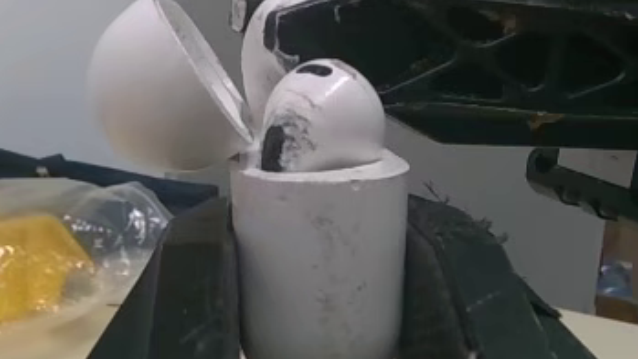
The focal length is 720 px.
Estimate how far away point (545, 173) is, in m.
0.144
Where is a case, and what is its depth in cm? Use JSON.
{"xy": [319, 288], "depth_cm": 7.7}
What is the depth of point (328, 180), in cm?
7.6
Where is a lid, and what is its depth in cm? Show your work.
Pixel: (147, 85)
Edge pixels: (110, 24), (209, 165)
Span in the image = √((209 - 110)² + (165 - 24)²) = 172 px
True span ≈ 2.2 cm
Distance from the camera = focal length · true span / span in the image = 720 · 2.2 / 172 = 9.2 cm
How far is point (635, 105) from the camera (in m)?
0.110
